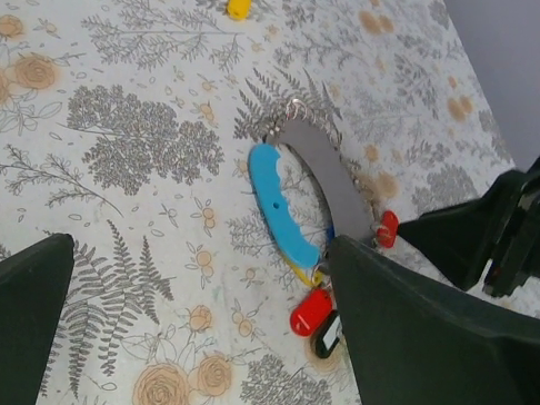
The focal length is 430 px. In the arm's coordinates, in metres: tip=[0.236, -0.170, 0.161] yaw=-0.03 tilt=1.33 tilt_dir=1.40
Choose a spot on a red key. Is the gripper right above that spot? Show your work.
Red key: at (313, 309)
Where the gripper would land: (80, 305)
Offset right in the image: about 0.189 m
Offset up in the image: about 0.011 m
Image right, in the arm's axes = (cos(yaw), sin(yaw)) = (cos(-0.03), sin(-0.03)) = (1.000, -0.030)
Image up, in the arm's axes = (-sin(yaw), cos(yaw)) = (0.030, 1.000)
Move = offset right * image right + offset up * image up = 0.189 * (1.000, -0.030) + 0.011 * (0.030, 1.000) = (0.189, 0.005) m
New position = tip + move = (0.236, -0.170) + (0.189, 0.005) = (0.425, -0.165) m
Length of the move = sqrt(0.189^2 + 0.005^2) = 0.189 m
Lined up (within 0.02 m)? 0.189 >= 0.02, so no
